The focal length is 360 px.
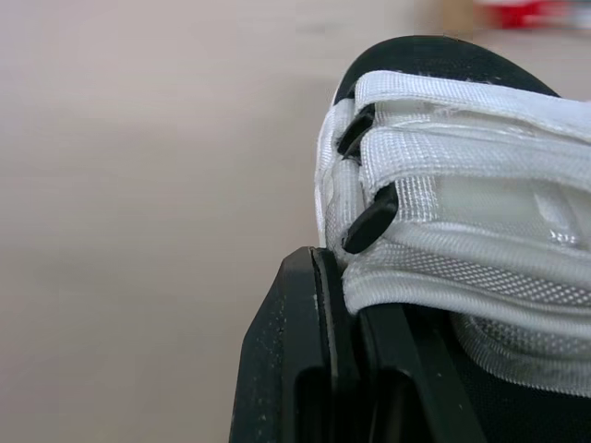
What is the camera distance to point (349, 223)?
0.072 m

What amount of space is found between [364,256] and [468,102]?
4.7 centimetres

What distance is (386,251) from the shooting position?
0.225 ft

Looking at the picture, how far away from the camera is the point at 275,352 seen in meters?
0.060

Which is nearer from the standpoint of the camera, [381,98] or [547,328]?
[547,328]

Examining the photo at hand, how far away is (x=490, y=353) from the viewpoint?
0.221 ft

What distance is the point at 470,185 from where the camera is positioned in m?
0.072

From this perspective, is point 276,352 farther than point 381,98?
No

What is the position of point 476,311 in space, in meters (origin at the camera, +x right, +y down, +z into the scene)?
(0.033, 0.016, 0.064)

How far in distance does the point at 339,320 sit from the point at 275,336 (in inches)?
0.44

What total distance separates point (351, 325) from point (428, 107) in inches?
2.14

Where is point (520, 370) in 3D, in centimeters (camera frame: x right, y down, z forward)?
(4.1, 2.8, 6.6)

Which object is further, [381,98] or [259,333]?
[381,98]

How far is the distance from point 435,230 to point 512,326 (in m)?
0.022

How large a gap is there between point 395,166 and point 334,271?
24mm

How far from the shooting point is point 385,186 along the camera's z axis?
0.069 meters

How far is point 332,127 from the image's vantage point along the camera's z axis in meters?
0.096

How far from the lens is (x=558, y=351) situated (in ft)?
0.210

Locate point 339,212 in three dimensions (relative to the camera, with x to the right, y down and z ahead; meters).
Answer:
(0.009, -0.002, 0.075)

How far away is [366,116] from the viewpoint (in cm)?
8.4
